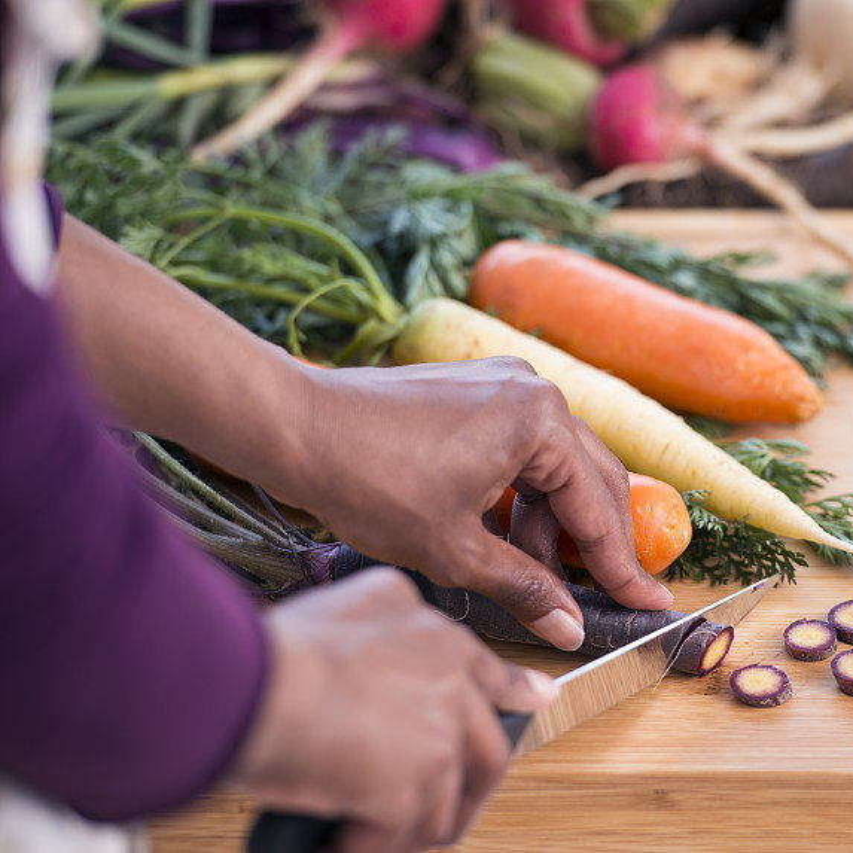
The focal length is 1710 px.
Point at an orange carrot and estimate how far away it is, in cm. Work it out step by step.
Position in the image: (645, 332)
Endpoints: (478, 264), (820, 407)
Size in the image = √((820 - 478)² + (407 - 264)²) = 371 px
True size ≈ 13.3 cm
Depth = focal length · true size / size in the image = 1710 · 13.3 / 371 = 61.3 cm
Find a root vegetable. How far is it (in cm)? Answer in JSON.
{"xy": [617, 420], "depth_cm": 56.4}
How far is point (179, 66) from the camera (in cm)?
80.9
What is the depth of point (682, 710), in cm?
47.6
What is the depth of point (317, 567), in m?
0.493
